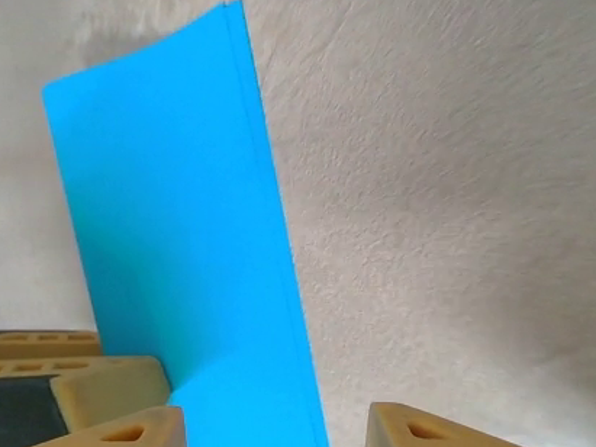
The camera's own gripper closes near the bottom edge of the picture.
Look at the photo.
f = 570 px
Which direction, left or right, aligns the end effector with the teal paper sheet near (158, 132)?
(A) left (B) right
A
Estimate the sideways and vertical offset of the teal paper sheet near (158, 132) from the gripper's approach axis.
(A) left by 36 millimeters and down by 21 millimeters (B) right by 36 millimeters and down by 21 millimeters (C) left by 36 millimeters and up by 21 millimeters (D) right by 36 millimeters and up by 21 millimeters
C
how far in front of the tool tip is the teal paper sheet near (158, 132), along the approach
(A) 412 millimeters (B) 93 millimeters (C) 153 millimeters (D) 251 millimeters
B
